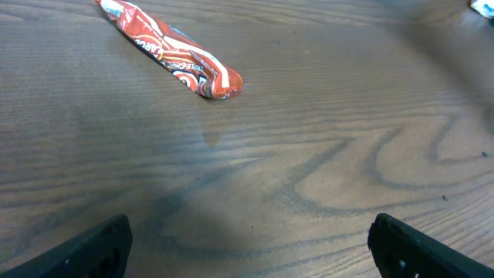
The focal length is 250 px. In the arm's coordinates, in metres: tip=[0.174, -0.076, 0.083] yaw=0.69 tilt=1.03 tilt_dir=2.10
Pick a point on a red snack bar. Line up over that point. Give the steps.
Red snack bar: pixel (211, 79)
Going straight down, the gripper lands at: (209, 257)
Error right in the image ≈ -0.015 m
Error up in the image ≈ 0.138 m
Image right, in the arm's axes = (cos(yaw), sin(yaw)) = (cos(0.69), sin(0.69)) = (0.771, 0.637)
Image up, in the arm's axes = (-sin(yaw), cos(yaw)) = (-0.637, 0.771)
Move = error right × image right + error up × image up = -0.015 × (0.771, 0.637) + 0.138 × (-0.637, 0.771) = (-0.099, 0.097) m
Goal = tip + move = (0.174, -0.076) + (-0.099, 0.097) = (0.075, 0.021) m
Length of the move = √((-0.099)² + 0.097²) = 0.139 m
Lined up before moving (within 0.02 m)? 0.139 ≥ 0.02, so no
